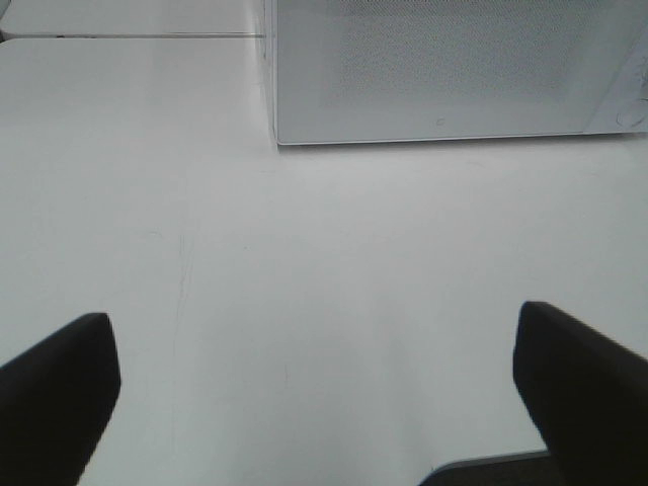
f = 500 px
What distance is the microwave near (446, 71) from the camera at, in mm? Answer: 476 millimeters
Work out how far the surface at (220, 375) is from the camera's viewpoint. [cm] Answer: 36.8 centimeters
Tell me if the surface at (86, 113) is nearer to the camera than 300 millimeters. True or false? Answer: False
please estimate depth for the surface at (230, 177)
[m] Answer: 0.506 meters
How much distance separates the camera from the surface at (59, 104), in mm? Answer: 573 millimeters
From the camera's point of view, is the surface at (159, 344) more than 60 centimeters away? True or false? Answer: False
